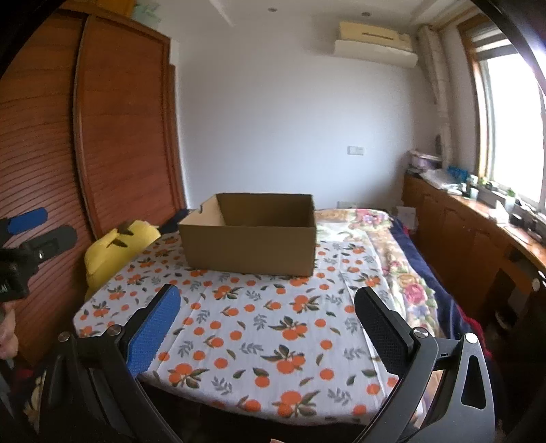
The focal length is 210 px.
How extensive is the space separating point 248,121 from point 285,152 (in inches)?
20.13

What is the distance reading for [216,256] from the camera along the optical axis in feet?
1.520

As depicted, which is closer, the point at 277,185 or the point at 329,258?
the point at 329,258

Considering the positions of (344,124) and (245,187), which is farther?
(245,187)

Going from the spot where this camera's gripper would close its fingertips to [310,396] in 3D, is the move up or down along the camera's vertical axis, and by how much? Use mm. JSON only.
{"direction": "down", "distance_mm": 192}

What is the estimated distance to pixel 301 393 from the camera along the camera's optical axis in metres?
0.213

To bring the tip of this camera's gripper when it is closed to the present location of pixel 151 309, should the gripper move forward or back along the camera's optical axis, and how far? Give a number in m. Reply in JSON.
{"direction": "back", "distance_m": 0.049}

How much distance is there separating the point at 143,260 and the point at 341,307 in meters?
0.527

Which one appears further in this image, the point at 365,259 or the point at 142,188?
the point at 142,188

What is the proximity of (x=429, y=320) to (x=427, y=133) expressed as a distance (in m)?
2.119

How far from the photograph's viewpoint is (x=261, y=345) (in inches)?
11.66

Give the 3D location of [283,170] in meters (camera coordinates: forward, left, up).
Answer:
(2.155, -0.162, 0.583)

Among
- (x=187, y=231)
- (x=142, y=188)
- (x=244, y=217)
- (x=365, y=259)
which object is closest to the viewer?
(x=187, y=231)

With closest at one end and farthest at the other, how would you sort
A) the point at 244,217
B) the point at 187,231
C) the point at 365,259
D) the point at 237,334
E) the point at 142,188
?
the point at 237,334
the point at 187,231
the point at 365,259
the point at 244,217
the point at 142,188

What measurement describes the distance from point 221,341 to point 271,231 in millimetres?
228

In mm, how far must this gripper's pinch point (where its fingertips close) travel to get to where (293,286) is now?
318

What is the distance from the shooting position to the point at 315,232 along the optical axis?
40.3cm

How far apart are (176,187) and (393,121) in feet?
7.028

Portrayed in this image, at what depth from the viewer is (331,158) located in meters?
2.013

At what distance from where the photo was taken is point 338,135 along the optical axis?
190.0 centimetres

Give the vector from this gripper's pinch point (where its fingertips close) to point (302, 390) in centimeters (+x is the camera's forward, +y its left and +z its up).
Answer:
(8.8, -4.6, -18.7)

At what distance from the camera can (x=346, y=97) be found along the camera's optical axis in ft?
5.607

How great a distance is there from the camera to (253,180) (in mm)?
2250

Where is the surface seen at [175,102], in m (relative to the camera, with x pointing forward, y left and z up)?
(1.957, 1.071, 1.434)

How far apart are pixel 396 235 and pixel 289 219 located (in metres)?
0.856

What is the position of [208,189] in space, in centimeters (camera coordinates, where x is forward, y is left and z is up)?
(238.9, 69.6, 42.5)

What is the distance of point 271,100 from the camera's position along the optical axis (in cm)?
185.5
